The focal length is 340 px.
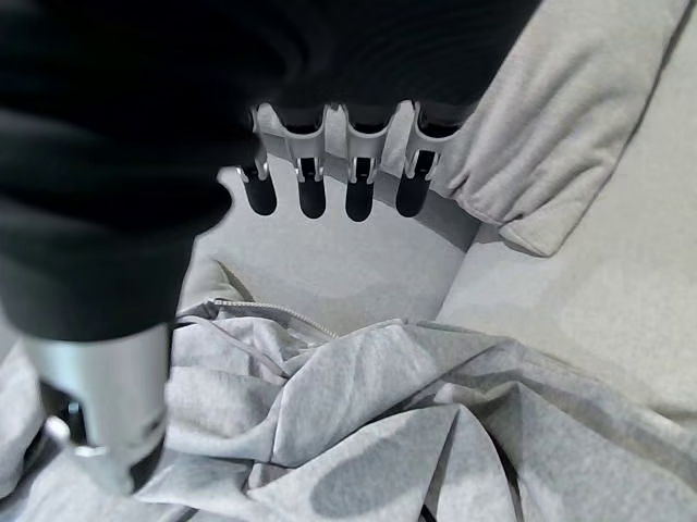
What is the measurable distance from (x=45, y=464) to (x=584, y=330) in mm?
410

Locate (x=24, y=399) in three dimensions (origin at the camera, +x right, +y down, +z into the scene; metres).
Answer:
(-0.216, 0.086, 0.241)

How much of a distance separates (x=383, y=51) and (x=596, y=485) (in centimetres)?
19.0

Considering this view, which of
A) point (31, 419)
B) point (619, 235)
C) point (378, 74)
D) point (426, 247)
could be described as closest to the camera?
point (378, 74)

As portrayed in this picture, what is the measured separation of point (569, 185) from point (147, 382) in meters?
0.400

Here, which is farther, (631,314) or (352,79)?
(631,314)

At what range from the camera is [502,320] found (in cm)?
35.4

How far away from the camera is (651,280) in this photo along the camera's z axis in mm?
243

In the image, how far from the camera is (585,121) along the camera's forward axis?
32.0 cm

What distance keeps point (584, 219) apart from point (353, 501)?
0.341 meters

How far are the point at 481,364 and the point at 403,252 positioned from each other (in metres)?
0.302

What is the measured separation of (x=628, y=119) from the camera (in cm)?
31.6

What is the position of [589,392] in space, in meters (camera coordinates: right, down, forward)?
(0.144, 0.064, 0.192)

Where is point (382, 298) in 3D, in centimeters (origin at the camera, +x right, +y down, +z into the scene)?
(7.2, 3.0, 48.6)

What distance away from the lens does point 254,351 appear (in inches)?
10.47

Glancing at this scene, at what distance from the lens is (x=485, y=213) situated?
1.311ft

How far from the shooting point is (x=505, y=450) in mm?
177

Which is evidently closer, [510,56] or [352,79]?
[352,79]

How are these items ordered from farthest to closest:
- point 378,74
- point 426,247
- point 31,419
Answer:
point 426,247
point 31,419
point 378,74

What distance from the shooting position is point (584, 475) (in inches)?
6.04

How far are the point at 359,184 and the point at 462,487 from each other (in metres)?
0.146

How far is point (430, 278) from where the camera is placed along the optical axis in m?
0.504
